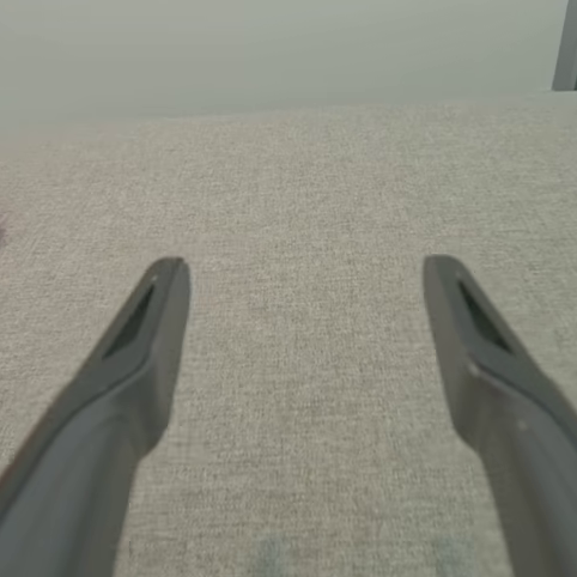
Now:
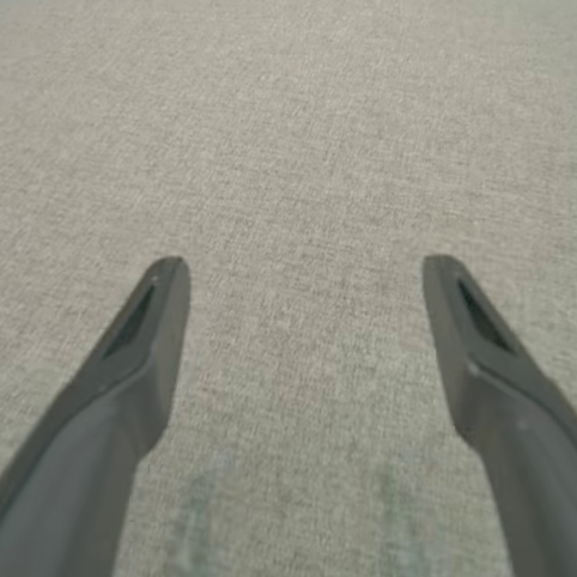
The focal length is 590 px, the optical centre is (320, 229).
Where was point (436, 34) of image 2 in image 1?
[176, 235]
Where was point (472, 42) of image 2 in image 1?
[215, 236]
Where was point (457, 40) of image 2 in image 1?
[199, 237]
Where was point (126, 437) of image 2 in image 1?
on the gripper
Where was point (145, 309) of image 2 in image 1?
on the gripper
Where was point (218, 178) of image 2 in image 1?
out of view
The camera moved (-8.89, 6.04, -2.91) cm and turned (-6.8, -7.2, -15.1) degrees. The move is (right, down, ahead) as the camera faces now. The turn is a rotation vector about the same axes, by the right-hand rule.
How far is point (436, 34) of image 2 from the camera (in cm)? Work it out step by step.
Match in image 1: (176, 235)
Lens distortion: small
Without the rotation = (176, 235) rotated by (6.8, 7.2, 15.1) degrees = (263, 138)
Disparity in x = 263 - 436 = -173 px
Pixels from centre = 263 - 320 = -57 px
Depth = (focal length * move right - pixels from centre * move ahead) / disparity = (590 * (-8.89) - (-57) * (-2.91)) / (-173) = (-5245.1 - 165.87) / (-173) = -5410.97 / (-173) = 31.3 cm
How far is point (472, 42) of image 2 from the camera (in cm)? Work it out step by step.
Match in image 1: (215, 236)
Lens distortion: small
Without the rotation = (215, 236) rotated by (6.8, 7.2, 15.1) degrees = (300, 149)
Disparity in x = 300 - 472 = -172 px
Pixels from centre = 300 - 320 = -20 px
Depth = (focal length * move right - pixels from centre * move ahead) / disparity = (590 * (-8.89) - (-20) * (-2.91)) / (-172) = (-5245.1 - 58.2) / (-172) = -5303.3 / (-172) = 30.8 cm
